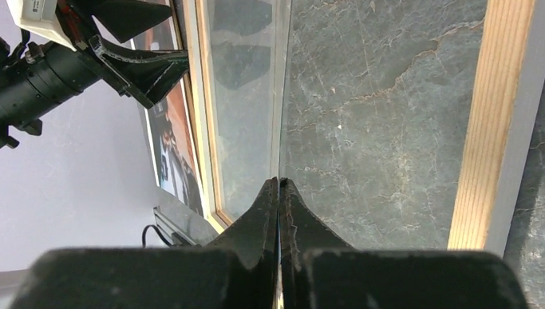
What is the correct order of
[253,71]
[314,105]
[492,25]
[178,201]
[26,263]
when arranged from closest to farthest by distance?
[492,25] < [314,105] < [253,71] < [178,201] < [26,263]

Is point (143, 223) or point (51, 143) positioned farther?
point (143, 223)

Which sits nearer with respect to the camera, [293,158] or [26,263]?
[293,158]

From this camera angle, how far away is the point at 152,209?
0.935 metres

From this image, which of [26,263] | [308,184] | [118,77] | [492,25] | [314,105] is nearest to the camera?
[492,25]

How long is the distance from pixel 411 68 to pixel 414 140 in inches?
1.46

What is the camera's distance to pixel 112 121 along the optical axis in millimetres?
873

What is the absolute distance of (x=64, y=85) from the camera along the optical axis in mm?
358

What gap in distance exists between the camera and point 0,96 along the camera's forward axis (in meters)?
0.344

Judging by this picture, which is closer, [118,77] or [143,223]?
[118,77]

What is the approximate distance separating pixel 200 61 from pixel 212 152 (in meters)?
0.108

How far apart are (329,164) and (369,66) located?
0.077m

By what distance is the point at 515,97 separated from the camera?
0.369ft

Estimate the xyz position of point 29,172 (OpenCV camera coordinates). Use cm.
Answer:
(-54.9, 4.1, 79.4)

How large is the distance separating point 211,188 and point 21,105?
0.709 feet

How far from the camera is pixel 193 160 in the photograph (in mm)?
507

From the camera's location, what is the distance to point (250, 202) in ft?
1.227

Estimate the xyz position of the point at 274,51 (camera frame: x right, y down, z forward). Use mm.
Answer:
(2, -81, 270)

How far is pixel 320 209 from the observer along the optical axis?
0.864 feet

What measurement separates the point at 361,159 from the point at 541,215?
0.320 ft

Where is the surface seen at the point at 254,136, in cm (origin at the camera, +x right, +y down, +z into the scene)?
(-1.6, -1.7, 33.1)

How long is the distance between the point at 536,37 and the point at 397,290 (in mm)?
129

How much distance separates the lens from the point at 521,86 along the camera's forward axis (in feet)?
0.392
